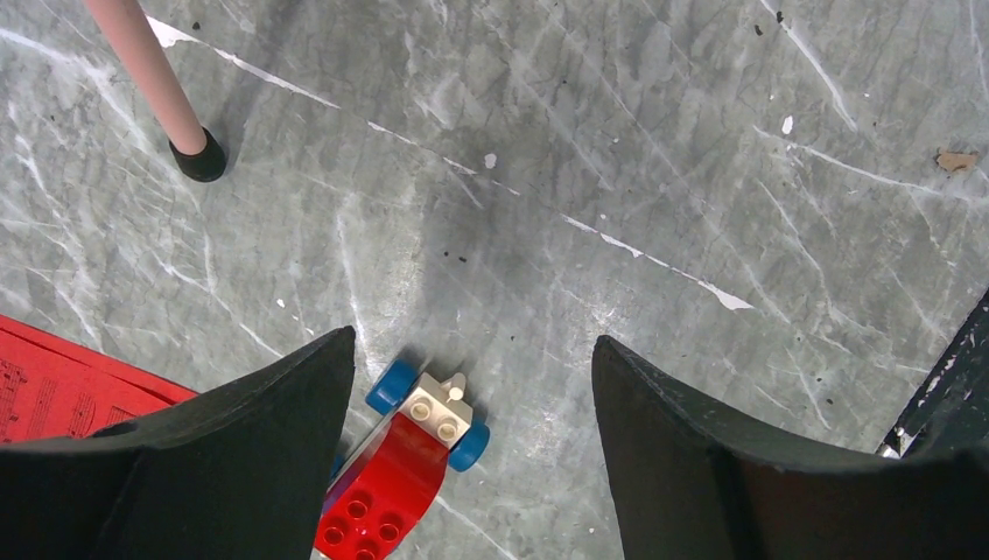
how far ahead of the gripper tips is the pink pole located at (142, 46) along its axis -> 7.5 centimeters or so.
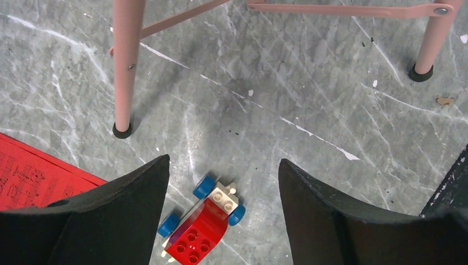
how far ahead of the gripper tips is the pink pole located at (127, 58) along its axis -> 3.7 centimeters or so.
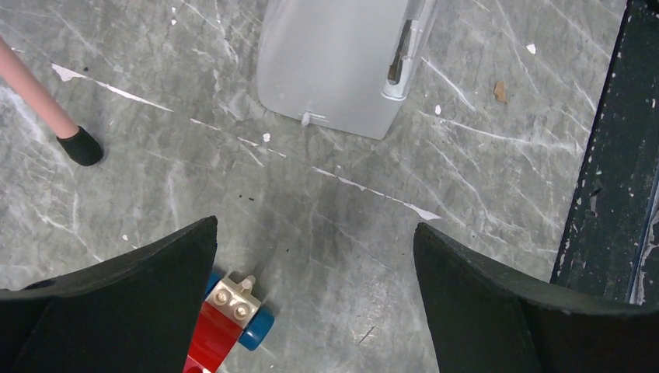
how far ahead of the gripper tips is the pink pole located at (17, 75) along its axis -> 8.7 centimeters or so.
